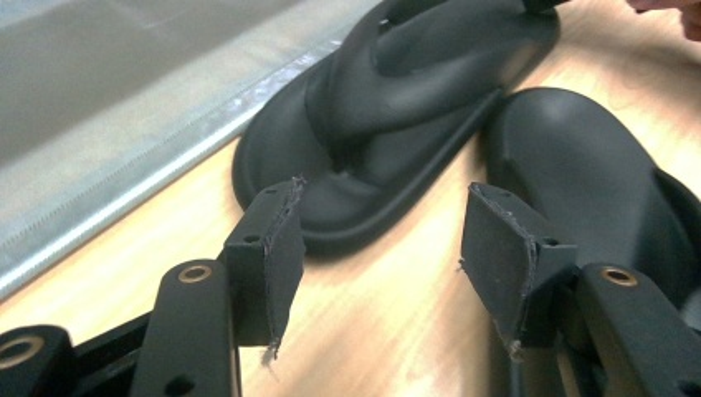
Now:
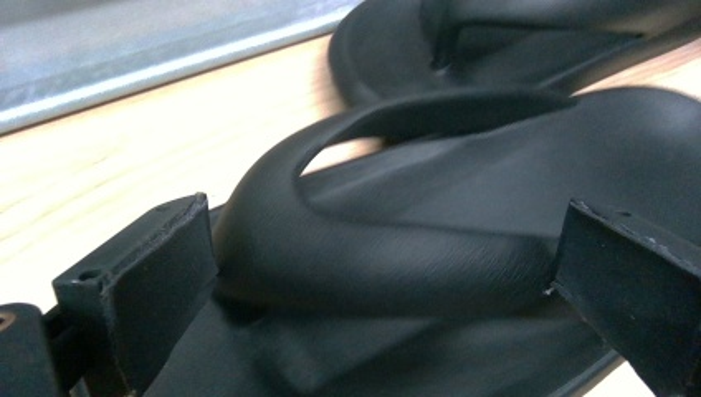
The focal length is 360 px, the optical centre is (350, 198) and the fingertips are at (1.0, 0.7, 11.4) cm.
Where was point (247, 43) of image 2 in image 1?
[166, 171]
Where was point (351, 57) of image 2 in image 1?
[251, 176]
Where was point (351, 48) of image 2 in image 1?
[251, 169]
